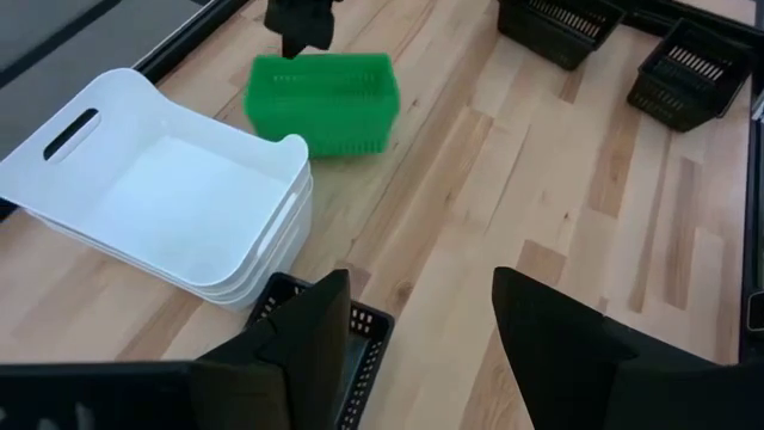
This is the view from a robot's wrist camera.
**is the green basket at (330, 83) left of the jaws**
Yes

**please estimate depth for the green basket
(Unit: cm) Roughly is fine. Say it as you would aloud.**
Forty-six centimetres

**Report the green basket's offset above or below the gripper's aim line in the tool frame. (Unit: cm) Roughly is fine. Say it as you would aloud.**
Up by five centimetres

